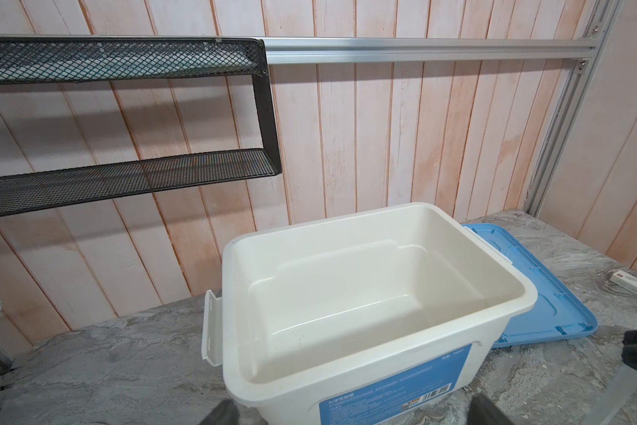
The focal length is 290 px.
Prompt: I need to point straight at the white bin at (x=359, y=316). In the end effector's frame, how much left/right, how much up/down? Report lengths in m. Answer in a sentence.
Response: It's 0.017 m to the right and 0.235 m down in the gripper's frame.

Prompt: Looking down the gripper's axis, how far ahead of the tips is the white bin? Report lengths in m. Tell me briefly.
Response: 0.336 m.

